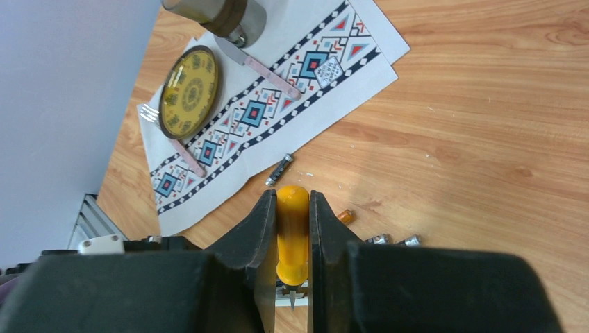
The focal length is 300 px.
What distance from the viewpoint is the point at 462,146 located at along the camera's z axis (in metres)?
0.225

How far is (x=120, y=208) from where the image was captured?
0.560 metres

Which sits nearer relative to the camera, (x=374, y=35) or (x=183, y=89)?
(x=374, y=35)

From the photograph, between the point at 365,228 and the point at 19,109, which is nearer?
the point at 365,228

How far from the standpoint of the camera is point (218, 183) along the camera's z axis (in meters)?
0.390

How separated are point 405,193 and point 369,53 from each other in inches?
5.55

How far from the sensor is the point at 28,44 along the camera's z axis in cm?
54.1

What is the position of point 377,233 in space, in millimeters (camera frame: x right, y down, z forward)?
(73, 58, 252)

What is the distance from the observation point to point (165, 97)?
1.640 feet

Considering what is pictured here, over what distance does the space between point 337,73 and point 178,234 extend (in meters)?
0.309

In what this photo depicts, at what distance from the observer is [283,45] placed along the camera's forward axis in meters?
0.369

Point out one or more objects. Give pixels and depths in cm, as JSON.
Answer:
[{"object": "screwdriver handle", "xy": [292, 222], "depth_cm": 12.6}]

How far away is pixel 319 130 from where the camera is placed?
309 millimetres

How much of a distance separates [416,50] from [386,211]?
0.145 meters

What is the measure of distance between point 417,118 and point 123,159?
1.848ft

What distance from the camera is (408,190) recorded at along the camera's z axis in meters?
0.243

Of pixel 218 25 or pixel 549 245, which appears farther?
pixel 218 25

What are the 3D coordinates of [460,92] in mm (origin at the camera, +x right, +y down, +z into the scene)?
(133, -57, 234)
